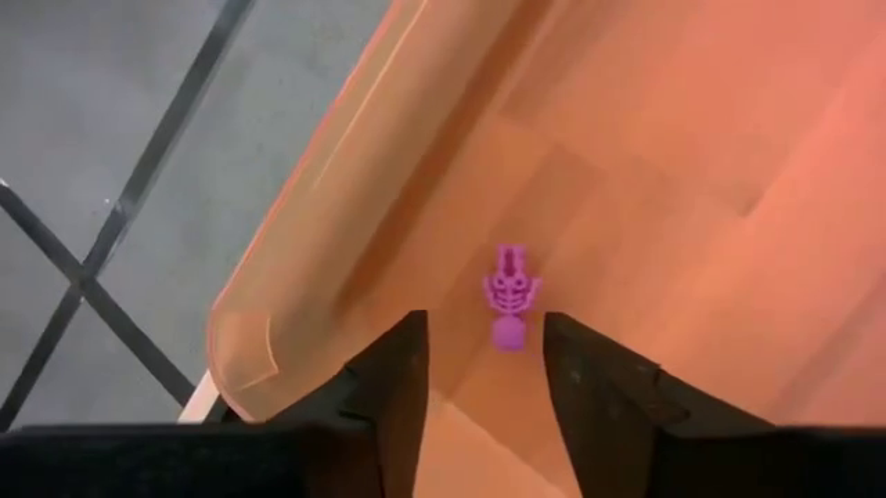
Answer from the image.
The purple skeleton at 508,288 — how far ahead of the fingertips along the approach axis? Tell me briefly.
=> 3.9 centimeters along the approach axis.
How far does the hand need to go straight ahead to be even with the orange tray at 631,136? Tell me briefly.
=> Around 5.7 centimeters forward.
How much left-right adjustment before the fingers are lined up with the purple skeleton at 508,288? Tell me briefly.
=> Looks like 1.0 centimeters to the right.
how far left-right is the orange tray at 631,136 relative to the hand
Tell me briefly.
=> Approximately 5.1 centimeters to the right.
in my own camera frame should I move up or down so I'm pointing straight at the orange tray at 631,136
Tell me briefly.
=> In the picture, up.
